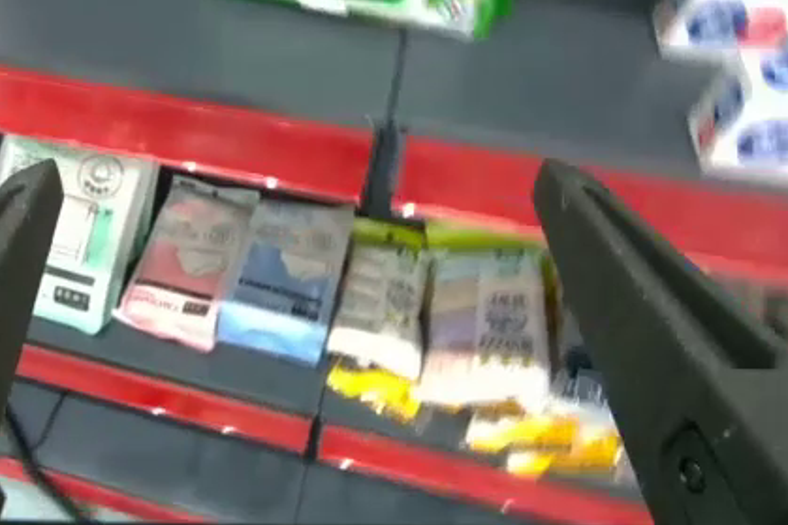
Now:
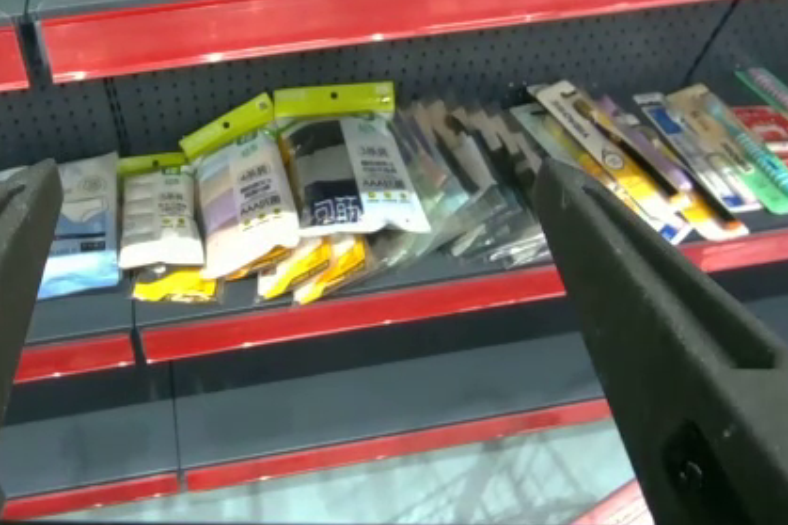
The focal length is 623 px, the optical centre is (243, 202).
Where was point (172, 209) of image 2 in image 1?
[399, 303]
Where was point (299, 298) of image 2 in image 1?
[513, 464]
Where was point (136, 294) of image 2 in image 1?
[331, 380]
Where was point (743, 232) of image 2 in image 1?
out of view
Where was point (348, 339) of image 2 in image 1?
hidden
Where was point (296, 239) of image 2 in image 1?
[541, 403]
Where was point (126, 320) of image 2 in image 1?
[312, 405]
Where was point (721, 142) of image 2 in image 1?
out of view
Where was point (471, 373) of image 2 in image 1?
out of view
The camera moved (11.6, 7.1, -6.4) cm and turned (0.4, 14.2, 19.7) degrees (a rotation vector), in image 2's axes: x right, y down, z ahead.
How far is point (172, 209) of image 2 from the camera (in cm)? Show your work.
In image 1: (399, 303)
Lens distortion: small
Without the rotation = (399, 303) rotated by (-0.4, -14.2, -19.7) degrees = (269, 273)
Shift in x = 269 − 172 = 97 px
Pixels from centre = 269 − 243 = 26 px
Depth = (focal length × move right − pixels from centre × move ahead) / shift = (623 × 11.6 − 26 × (-6.4)) / 97 = (7226.8 − (-166.4)) / 97 = 7393.2 / 97 = 76.2 cm
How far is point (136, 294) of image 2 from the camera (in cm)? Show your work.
In image 1: (331, 380)
Lens distortion: small
Without the rotation = (331, 380) rotated by (-0.4, -14.2, -19.7) degrees = (234, 368)
Shift in x = 234 − 136 = 98 px
Pixels from centre = 234 − 243 = -9 px
Depth = (focal length × move right − pixels from centre × move ahead) / shift = (623 × 11.6 − (-9) × (-6.4)) / 98 = (7226.8 − 57.6) / 98 = 7169.2 / 98 = 73.2 cm
